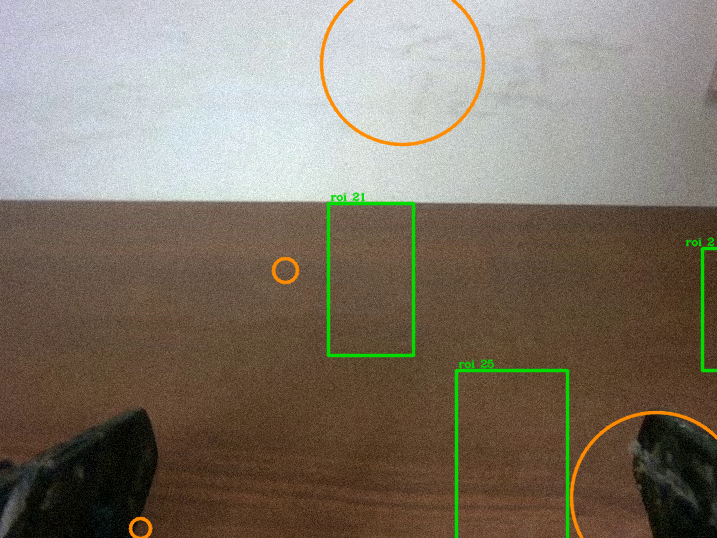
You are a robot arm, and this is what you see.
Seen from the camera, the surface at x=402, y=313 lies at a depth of 42 cm.
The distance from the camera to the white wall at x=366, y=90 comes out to 56 cm.
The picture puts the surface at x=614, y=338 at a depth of 37 cm.
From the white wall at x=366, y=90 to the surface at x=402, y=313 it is 28 cm.
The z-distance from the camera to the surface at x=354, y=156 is 60 cm.
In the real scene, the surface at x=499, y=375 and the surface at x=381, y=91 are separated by 36 cm, point to point.
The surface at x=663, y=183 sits 57 cm from the camera.
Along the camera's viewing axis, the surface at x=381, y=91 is 56 cm out.
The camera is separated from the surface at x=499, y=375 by 35 cm.
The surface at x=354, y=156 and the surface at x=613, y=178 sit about 32 cm from each other.
